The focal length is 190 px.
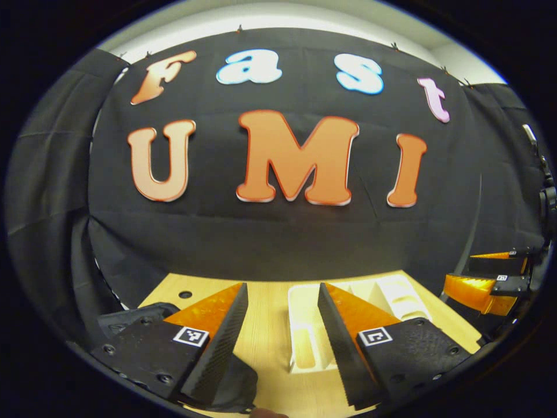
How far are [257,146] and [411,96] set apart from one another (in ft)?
2.239

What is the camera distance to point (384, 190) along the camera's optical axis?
1.925 ft

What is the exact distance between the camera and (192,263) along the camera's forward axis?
69.6 centimetres

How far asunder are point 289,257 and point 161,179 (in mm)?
588

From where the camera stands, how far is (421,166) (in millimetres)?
562

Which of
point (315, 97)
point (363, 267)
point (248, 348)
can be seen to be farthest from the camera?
point (363, 267)

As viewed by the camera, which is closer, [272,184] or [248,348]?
[248,348]

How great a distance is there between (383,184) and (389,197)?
6.2 cm

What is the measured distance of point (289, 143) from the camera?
1.759ft

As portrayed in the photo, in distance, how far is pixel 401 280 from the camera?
1.304ft

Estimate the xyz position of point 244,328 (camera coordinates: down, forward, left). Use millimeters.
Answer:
(419, 458, 106)

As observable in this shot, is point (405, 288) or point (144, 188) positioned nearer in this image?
point (405, 288)

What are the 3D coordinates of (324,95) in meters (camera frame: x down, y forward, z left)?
(-0.427, 0.493, -0.151)

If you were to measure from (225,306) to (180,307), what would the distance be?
61.3 centimetres

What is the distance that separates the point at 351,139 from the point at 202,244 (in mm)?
684

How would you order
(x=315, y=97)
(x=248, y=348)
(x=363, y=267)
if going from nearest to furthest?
(x=248, y=348)
(x=315, y=97)
(x=363, y=267)

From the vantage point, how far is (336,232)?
0.643 meters

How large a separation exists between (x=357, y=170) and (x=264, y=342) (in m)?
0.668

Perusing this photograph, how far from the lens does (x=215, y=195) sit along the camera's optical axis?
1.947 feet

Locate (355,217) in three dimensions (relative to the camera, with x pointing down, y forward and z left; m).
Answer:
(0.035, 0.619, -0.273)

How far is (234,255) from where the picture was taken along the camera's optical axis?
26.55 inches

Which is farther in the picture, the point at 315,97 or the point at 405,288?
the point at 315,97

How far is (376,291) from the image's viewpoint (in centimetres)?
41.2
